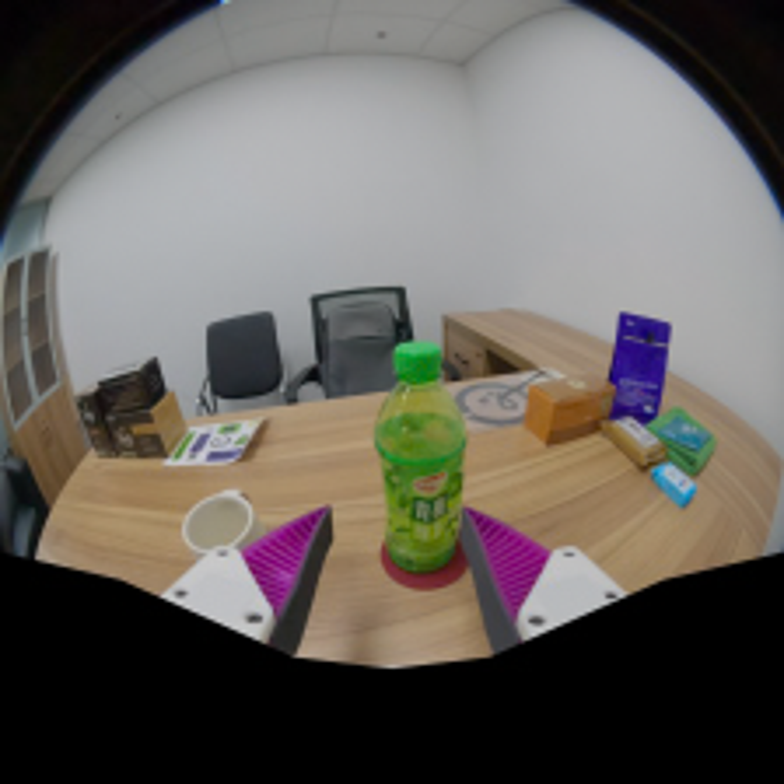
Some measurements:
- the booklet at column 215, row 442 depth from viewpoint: 47.4cm.
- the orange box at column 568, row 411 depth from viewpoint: 39.6cm.
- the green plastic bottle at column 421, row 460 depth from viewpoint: 18.0cm.
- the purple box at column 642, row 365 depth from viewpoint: 40.0cm.
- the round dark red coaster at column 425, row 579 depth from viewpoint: 23.9cm.
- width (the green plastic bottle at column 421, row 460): 5.3cm.
